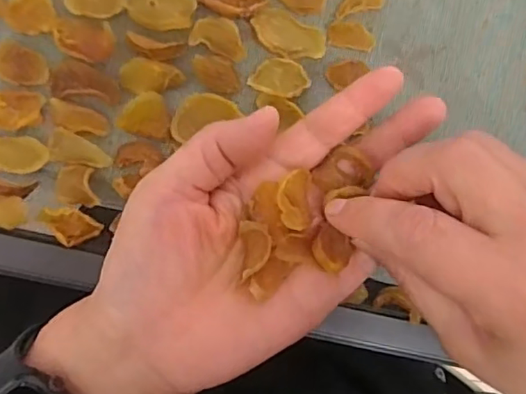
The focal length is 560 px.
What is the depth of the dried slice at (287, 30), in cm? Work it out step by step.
Opposite edges: (252, 16), (322, 55)
Physical size ≈ 4.4 cm
Apparent size = √((322 − 252)² + (55 − 16)²) = 80 px
Distance = focal length × physical size ÷ apparent size = 560 × 4.4 ÷ 80 = 30.8 cm
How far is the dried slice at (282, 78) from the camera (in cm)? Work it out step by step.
Opposite edges: (252, 73), (309, 85)
Physical size ≈ 3.2 cm
Apparent size = √((309 − 252)² + (85 − 73)²) = 58 px
Distance = focal length × physical size ÷ apparent size = 560 × 3.2 ÷ 58 = 30.9 cm
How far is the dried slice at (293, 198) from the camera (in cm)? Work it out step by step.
Opposite edges: (295, 169), (300, 234)
Physical size ≈ 2.7 cm
Apparent size = √((300 − 295)² + (234 − 169)²) = 65 px
Distance = focal length × physical size ÷ apparent size = 560 × 2.7 ÷ 65 = 23.3 cm
